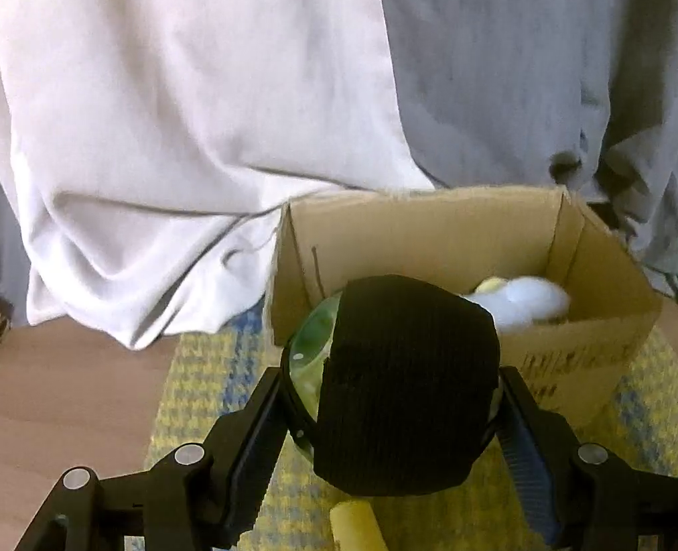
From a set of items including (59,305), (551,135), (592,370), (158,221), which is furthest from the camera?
(59,305)

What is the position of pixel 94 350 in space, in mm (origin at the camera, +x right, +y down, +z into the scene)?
(-288, 87, 414)

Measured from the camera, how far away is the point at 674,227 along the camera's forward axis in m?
0.340

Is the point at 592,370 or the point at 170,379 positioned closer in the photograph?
the point at 592,370

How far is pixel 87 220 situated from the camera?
326 millimetres

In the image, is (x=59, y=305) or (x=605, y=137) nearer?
(x=605, y=137)

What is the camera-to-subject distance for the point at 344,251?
1.059 feet

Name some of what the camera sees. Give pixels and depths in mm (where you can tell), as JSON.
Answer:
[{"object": "open cardboard box", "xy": [616, 284], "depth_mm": 232}, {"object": "black knit band", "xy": [405, 385]}]

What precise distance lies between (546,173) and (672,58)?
18.2 cm

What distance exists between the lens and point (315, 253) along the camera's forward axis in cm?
32.3

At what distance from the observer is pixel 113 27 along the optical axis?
241 millimetres

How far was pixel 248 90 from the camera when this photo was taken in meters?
0.342

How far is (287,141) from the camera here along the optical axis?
1.262 feet

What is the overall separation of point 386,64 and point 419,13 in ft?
0.227

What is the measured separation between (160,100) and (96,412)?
11.90 inches

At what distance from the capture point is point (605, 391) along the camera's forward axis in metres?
0.228

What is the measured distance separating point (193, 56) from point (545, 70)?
313 mm

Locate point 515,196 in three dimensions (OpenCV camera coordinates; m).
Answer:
(0.134, -0.061, 0.291)
